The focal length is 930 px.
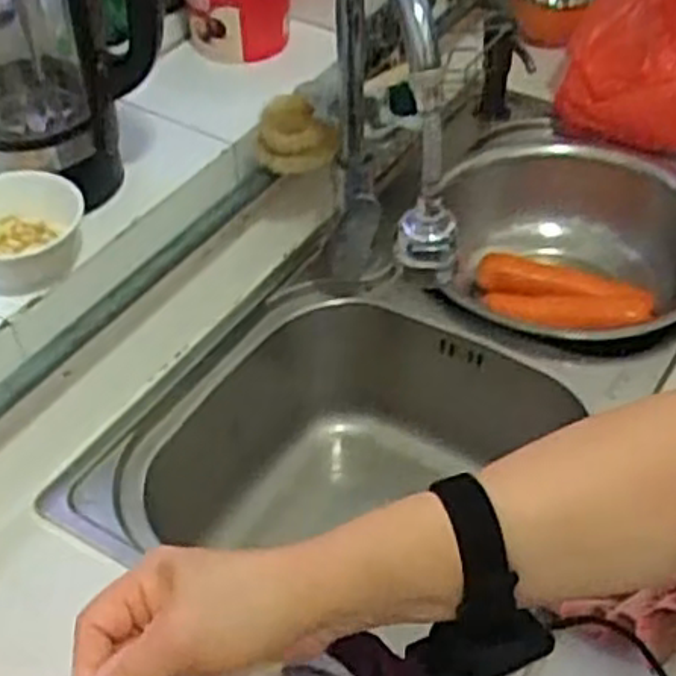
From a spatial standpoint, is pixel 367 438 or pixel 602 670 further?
pixel 367 438

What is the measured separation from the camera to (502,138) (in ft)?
3.52

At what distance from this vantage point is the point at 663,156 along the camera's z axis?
3.392 feet

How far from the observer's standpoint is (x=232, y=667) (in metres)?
0.40

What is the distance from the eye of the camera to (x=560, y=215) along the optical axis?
1.05 meters

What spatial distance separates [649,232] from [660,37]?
0.21 metres

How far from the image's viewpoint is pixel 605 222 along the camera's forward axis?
1.02 metres

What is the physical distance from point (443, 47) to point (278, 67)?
18.8 centimetres

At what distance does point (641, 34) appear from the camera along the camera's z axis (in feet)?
3.34

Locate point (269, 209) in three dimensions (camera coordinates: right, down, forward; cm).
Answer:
(-7.0, -12.9, 95.6)

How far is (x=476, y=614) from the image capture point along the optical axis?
428 mm

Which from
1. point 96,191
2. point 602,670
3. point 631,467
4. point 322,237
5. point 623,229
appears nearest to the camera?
point 631,467

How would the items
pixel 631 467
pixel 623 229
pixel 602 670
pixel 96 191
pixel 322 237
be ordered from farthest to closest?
pixel 623 229, pixel 322 237, pixel 96 191, pixel 602 670, pixel 631 467

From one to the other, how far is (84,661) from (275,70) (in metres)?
0.77

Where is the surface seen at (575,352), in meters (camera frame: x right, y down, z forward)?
(0.218, 0.014, 0.853)

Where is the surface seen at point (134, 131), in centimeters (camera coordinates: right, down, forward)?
(-20.0, -20.1, 92.8)

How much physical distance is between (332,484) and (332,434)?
0.06 meters

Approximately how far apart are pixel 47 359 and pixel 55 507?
117mm

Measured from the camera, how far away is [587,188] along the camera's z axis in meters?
1.04

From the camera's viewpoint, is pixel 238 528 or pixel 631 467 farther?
pixel 238 528

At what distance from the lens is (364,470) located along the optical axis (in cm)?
99.3

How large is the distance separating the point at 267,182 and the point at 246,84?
0.633ft

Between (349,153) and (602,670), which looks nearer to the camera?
(602,670)
